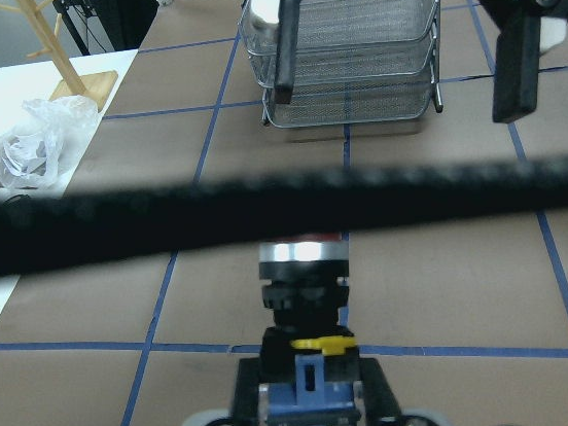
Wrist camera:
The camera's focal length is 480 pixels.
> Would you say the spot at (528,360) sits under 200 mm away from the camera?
no
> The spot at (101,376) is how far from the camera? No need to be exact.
It's roughly 564 mm from the lens.
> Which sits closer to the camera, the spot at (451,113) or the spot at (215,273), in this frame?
The spot at (215,273) is closer.
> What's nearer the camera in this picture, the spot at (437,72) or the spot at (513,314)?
Going with the spot at (513,314).
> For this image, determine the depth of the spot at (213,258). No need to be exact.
Roughly 648 mm from the viewpoint.
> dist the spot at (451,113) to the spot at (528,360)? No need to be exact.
The distance is about 402 mm.
